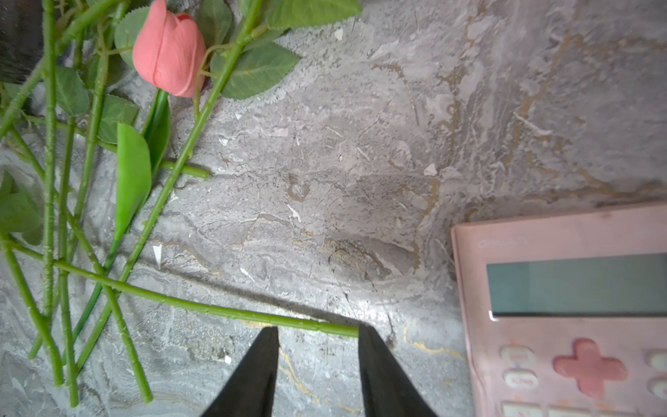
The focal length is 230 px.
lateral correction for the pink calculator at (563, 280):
right
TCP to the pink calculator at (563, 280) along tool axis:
12 millimetres
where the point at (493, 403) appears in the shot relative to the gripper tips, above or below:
below
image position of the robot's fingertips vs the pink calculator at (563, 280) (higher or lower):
lower
